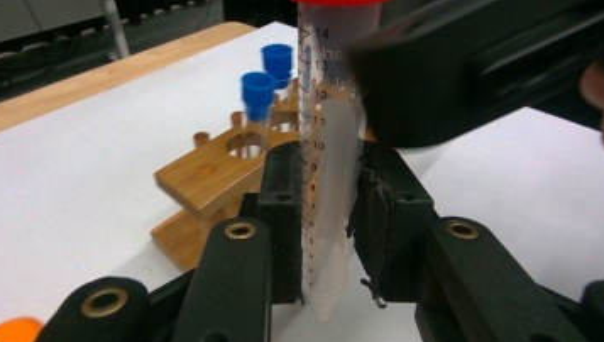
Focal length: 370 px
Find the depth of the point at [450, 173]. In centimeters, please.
Roughly 30.9 cm
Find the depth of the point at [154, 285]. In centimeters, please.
Roughly 22.4 cm
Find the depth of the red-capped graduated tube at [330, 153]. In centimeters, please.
Roughly 7.7 cm
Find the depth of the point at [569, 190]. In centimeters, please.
Roughly 30.0 cm
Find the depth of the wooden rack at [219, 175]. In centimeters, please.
Roughly 17.4 cm
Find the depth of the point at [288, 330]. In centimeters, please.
Roughly 20.7 cm
